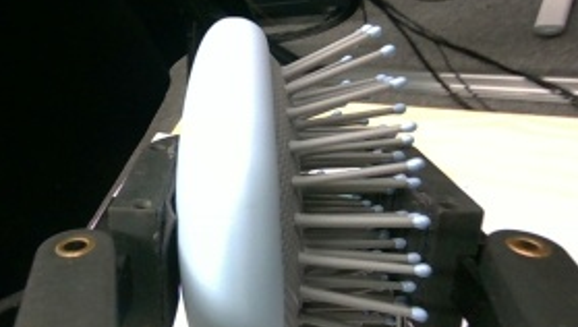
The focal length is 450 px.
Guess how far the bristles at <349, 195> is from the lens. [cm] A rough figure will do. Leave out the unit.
9
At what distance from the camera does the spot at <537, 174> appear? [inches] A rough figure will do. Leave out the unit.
16
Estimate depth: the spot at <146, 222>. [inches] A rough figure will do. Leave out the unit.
3
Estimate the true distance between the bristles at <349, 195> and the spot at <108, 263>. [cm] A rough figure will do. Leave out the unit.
5
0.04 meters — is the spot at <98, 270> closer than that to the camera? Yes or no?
No
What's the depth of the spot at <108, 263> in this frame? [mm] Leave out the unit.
63
